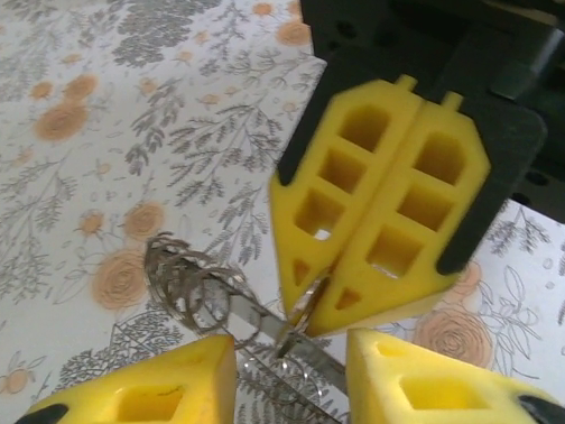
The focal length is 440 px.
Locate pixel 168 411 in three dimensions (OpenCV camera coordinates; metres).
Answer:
(-0.019, 0.034, 0.075)

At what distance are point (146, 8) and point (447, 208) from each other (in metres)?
0.448

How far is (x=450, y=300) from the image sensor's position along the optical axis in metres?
0.239

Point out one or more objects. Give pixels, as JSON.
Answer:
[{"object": "keyring", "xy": [185, 285]}]

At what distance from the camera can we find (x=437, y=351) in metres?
0.226

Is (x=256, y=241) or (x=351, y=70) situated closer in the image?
(x=351, y=70)

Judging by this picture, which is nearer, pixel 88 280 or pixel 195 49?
pixel 88 280

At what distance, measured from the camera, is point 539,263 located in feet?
0.798

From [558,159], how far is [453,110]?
0.051 metres

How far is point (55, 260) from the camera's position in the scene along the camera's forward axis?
28.9cm

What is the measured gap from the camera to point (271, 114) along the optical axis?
0.335m

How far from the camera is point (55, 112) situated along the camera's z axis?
37.3cm

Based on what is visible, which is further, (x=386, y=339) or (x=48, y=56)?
(x=48, y=56)

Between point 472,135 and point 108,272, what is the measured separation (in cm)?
24.4

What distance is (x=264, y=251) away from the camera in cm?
27.1

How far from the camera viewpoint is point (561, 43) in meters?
0.095

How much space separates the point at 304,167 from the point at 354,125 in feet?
0.055

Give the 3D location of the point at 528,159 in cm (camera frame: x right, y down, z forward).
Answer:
(5.2, -1.1, 9.1)
